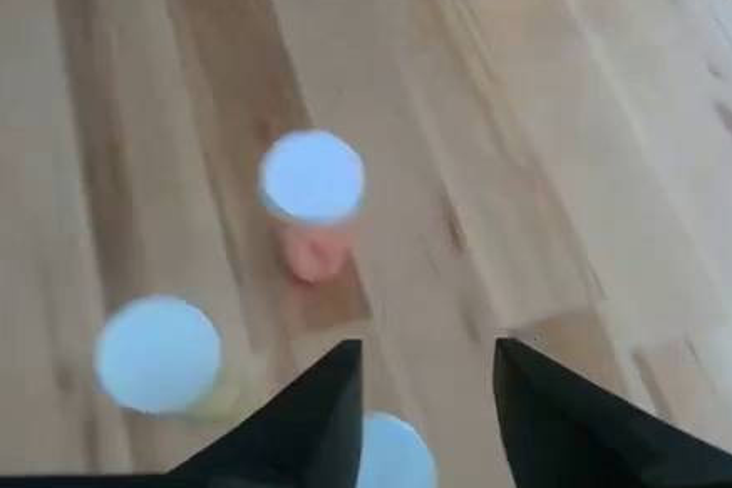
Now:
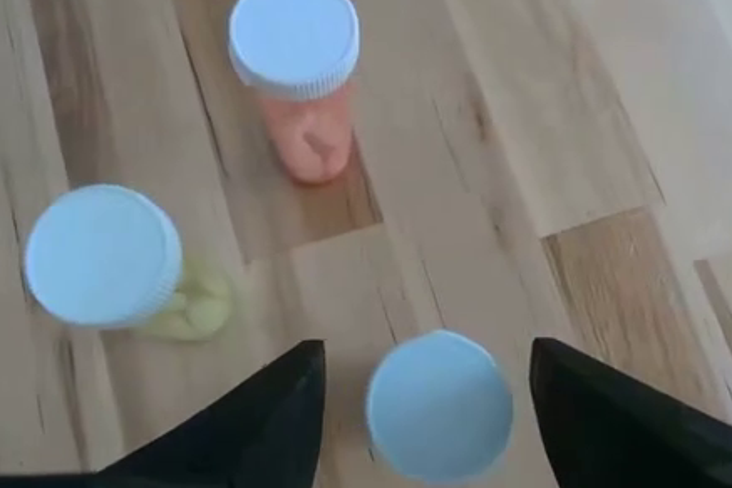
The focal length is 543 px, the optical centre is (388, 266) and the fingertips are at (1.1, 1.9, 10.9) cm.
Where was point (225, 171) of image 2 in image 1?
[238, 275]
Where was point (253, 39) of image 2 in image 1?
[282, 183]
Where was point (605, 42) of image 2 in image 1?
[555, 170]
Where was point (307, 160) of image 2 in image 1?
[310, 265]
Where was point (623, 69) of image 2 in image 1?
[571, 192]
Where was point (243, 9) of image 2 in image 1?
[275, 160]
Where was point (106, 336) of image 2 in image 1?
[128, 419]
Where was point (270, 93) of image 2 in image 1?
[293, 222]
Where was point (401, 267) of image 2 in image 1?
[386, 356]
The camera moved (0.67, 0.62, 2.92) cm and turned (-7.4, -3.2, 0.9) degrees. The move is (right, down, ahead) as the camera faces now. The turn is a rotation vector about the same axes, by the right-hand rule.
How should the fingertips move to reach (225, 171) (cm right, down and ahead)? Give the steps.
Same point in image 1: (238, 275)
Lens distortion: small
With the camera's turn undone = (238, 275) rotated by (7.4, 3.2, -0.9) degrees = (269, 207)
Disparity in x = 269 - 225 = 44 px
Pixels from centre = 269 - 388 = -119 px
Depth = (focal length · move right - pixels from centre · move ahead) / disparity = (543 · 0.67 - (-119) · 2.92) / 44 = (363.81 - (-347.48)) / 44 = 711.29 / 44 = 16.2 cm
Right of the camera = (x - centre x) · depth / focal length = (225 - 388) · 16.2 / 543 = -4.9 cm
Down from the camera = (y - centre y) · depth / focal length = (171 - 266) · 16.2 / 543 = -2.8 cm
From the fingertips = (right, down, depth) - fingertips = (-4.9, -2.8, 16.2) - (1.1, 1.9, 10.9) = (-6.0, -4.7, 5.3) cm
Would the fingertips close on that exact spot? no
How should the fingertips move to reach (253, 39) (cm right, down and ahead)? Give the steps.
Same point in image 1: (282, 183)
Lens distortion: small
With the camera's turn undone = (282, 183) rotated by (7.4, 3.2, -0.9) degrees = (309, 112)
Disparity in y = 112 - 39 = 73 px
Pixels from centre = 112 - 266 = -154 px
Depth = (focal length · move down - pixels from centre · move ahead) / disparity = (543 · 0.62 - (-154) · 2.92) / 73 = (336.66 - (-449.68)) / 73 = 786.34 / 73 = 10.8 cm
Right of the camera = (x - centre x) · depth / focal length = (253 - 388) · 10.8 / 543 = -2.7 cm
Down from the camera = (y - centre y) · depth / focal length = (39 - 266) · 10.8 / 543 = -4.5 cm
From the fingertips = (right, down, depth) - fingertips = (-2.7, -4.5, 10.8) - (1.1, 1.9, 10.9) = (-3.8, -6.4, -0.1) cm
Would the fingertips close on that exact spot? no
